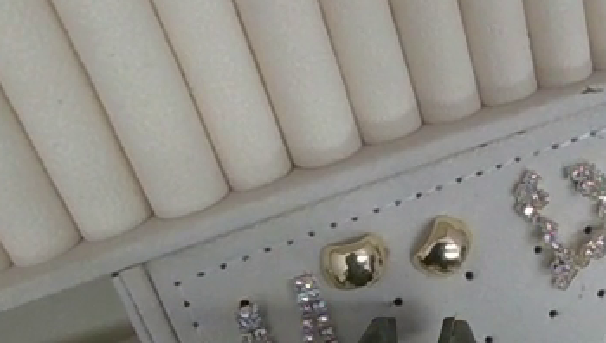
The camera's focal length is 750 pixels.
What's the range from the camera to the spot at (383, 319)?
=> 14.9 cm
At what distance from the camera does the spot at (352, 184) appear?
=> 14.2 cm
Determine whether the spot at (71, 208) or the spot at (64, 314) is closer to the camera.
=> the spot at (71, 208)
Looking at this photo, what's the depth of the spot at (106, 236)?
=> 14.8 cm
